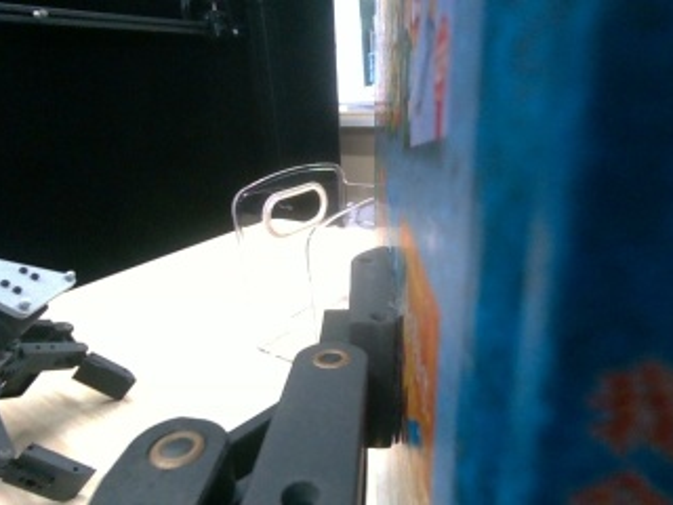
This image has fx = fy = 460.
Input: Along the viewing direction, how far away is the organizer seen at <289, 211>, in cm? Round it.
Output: 42
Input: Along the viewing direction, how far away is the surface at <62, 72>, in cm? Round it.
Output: 122
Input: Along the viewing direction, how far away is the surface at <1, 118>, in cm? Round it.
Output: 113
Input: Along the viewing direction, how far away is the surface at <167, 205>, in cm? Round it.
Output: 150
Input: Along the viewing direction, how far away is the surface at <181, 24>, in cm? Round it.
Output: 144
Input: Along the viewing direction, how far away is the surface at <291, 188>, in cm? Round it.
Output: 42
